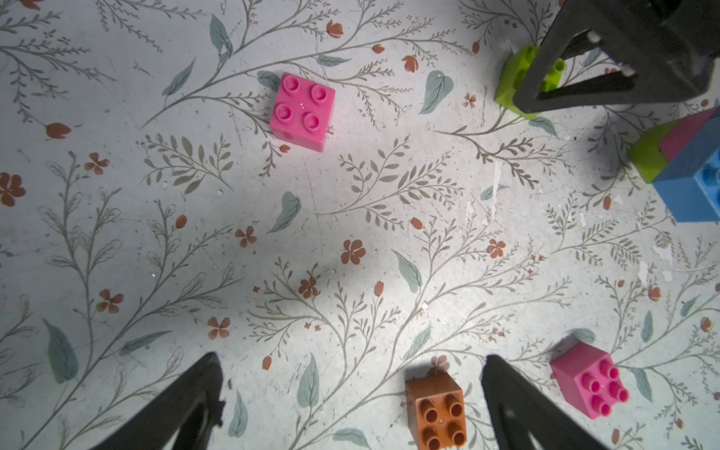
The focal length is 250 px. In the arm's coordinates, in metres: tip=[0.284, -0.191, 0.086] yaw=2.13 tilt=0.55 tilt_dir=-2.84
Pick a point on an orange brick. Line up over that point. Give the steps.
Orange brick: at (436, 409)
Spot straight below the gripper: (343, 314)
Error right in the picture ≈ 0.054 m
Error up in the picture ≈ -0.049 m
Picture right, in the arm's axes = (cos(yaw), sin(yaw)) = (cos(2.13), sin(2.13)) = (-0.531, 0.848)
Picture up, in the arm's axes = (-sin(yaw), cos(yaw)) = (-0.848, -0.531)
Move = error right × picture right + error up × picture up = 0.054 × (-0.531, 0.848) + (-0.049) × (-0.848, -0.531) = (0.013, 0.072) m
Goal = tip + move = (0.284, -0.191) + (0.013, 0.072) = (0.297, -0.119) m
Length of the move = √(0.013² + 0.072²) = 0.073 m
Lined up before moving (within 0.02 m)? 0.073 ≥ 0.02, so no
